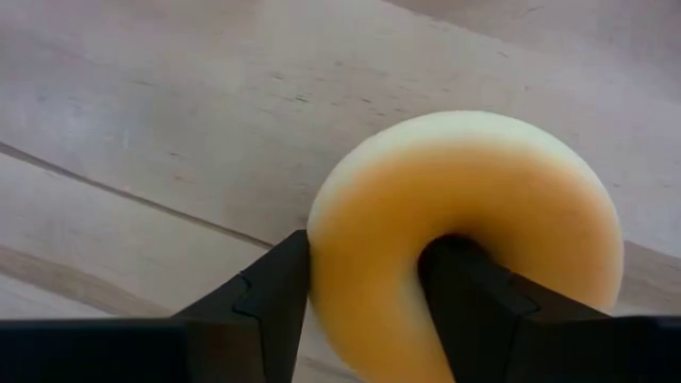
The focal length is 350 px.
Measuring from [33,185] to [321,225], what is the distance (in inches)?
4.26

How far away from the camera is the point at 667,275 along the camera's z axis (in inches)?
4.45

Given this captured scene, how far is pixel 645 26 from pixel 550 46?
28 millimetres

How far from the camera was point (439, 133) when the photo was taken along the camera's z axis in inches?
3.42

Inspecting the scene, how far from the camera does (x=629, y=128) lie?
0.107 meters

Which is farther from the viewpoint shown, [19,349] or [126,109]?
[126,109]

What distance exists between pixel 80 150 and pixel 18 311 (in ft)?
0.219

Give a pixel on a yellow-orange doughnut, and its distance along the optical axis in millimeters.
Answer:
(468,201), 89 millimeters

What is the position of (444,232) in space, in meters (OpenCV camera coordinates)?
(0.028, 0.012, 0.093)

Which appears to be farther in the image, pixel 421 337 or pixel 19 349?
pixel 421 337

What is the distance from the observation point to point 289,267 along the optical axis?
0.079m

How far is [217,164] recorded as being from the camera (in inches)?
4.58

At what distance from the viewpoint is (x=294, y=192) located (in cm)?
11.6

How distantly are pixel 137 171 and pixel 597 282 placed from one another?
144 mm

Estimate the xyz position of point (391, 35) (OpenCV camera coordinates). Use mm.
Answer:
(16, -48, 108)

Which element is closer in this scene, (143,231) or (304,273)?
(304,273)

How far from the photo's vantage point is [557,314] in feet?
0.188

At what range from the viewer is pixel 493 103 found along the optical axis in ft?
0.357
